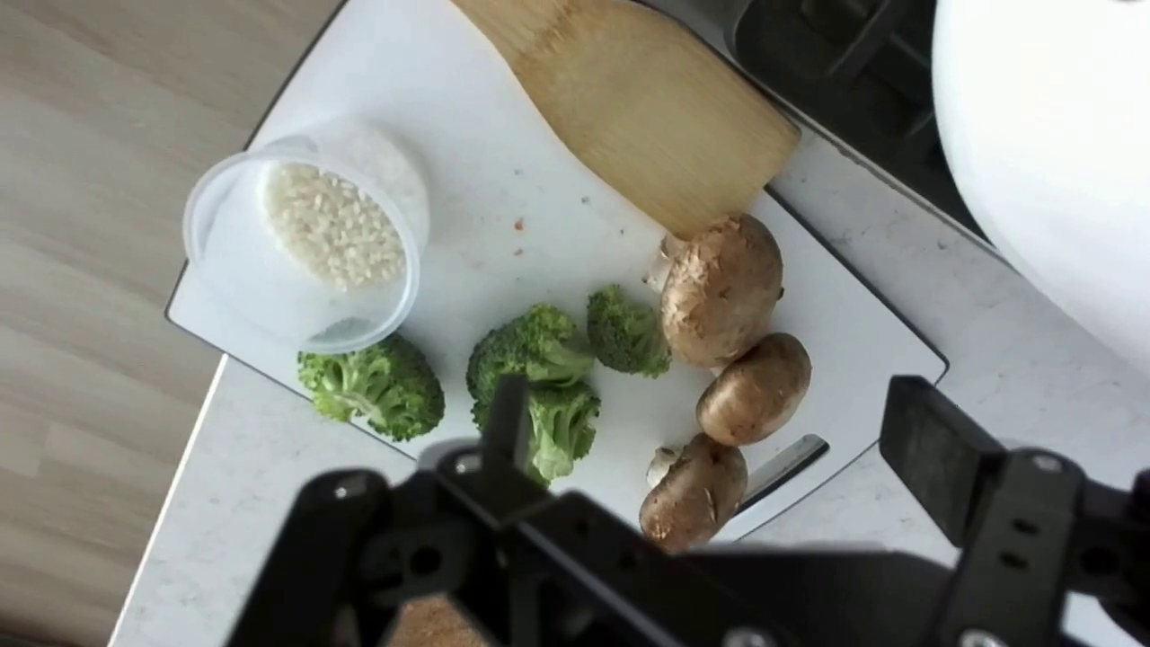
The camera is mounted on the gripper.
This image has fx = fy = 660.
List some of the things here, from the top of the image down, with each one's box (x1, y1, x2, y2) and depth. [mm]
- white cutting board: [168, 0, 945, 539], 263 mm
- wooden spatula: [454, 0, 799, 235], 235 mm
- black gas stove: [644, 0, 985, 239], 197 mm
- white pot: [933, 0, 1150, 373], 133 mm
- clear plastic cup: [183, 118, 429, 353], 262 mm
- white rice: [264, 164, 405, 291], 237 mm
- brown mushroom: [649, 214, 783, 368], 229 mm
- green broccoli floret: [588, 284, 670, 377], 267 mm
- green broccoli floret: [465, 304, 594, 403], 257 mm
- brown mushroom: [696, 332, 811, 446], 261 mm
- green broccoli floret: [297, 333, 445, 440], 266 mm
- green broccoli floret: [526, 381, 601, 485], 283 mm
- brown mushroom: [639, 434, 748, 553], 293 mm

